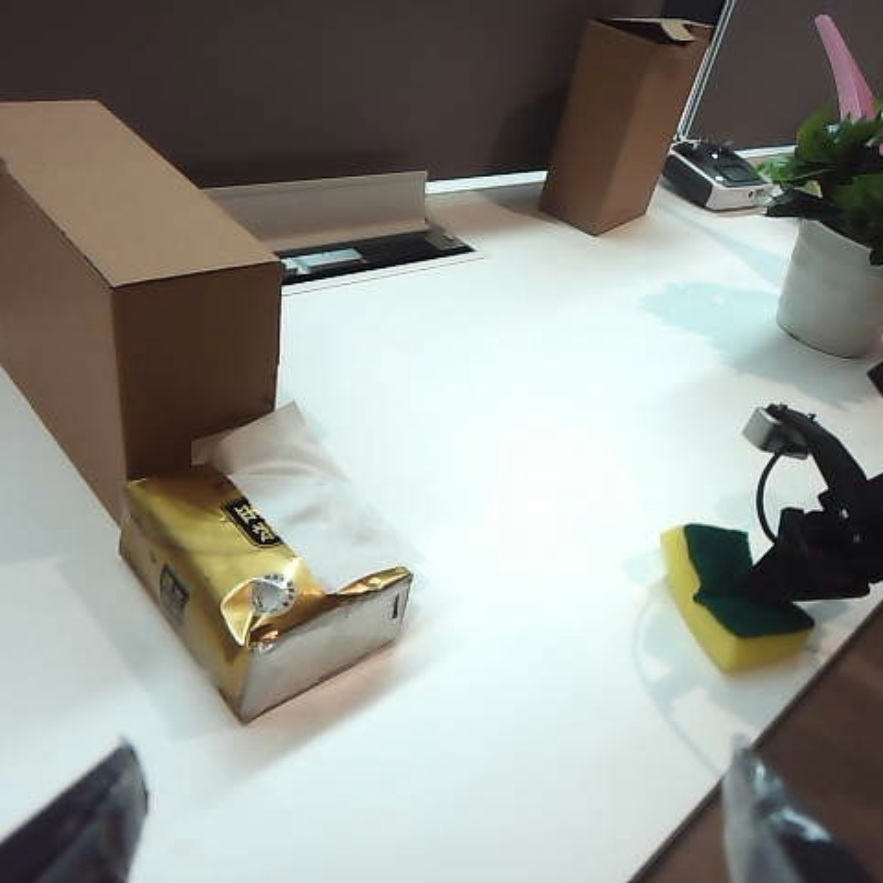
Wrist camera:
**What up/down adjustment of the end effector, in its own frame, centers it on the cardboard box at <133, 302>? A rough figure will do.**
0.06 metres down

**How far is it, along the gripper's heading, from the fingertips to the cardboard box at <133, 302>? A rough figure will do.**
approx. 0.32 metres

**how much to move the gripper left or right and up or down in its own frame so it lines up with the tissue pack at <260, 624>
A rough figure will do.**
0.12 metres to the left and 0.19 metres down

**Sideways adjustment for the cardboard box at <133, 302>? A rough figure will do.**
0.18 metres to the left

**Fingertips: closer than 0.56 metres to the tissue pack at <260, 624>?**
yep

